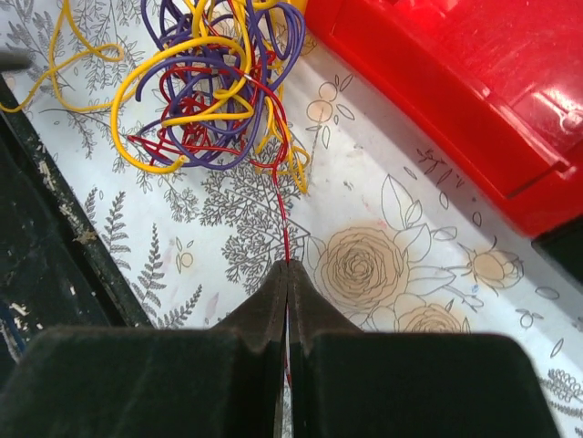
(1) Given point [61, 200] and the floral tablecloth @ [383, 202], return the one closer to the camera.
Solution: The floral tablecloth @ [383, 202].
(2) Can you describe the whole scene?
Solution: A white surface printed with flowers and leafy sprigs fills most of the view, with a dark area along the left side. A messy bundle of yellow, purple and red cords lies near the top, and a shiny red plastic container sits at the upper right. Two dark gripper fingers reach in from the bottom, with a thin red strand running to where they meet.
(3) I'm trying to figure out if point [424, 15] or point [536, 380] is closer to the camera. Which?
Solution: Point [536, 380].
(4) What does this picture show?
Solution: A dark gripper is over a white floral-patterned surface, with a red strand between its fingers, a tangle of yellow, purple and red cords, and a red plastic container nearby.
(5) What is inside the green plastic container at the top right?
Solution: The container at the top right is red, not green, and nothing can be seen inside it.
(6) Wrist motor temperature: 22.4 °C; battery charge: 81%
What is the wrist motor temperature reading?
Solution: 22.4 °C
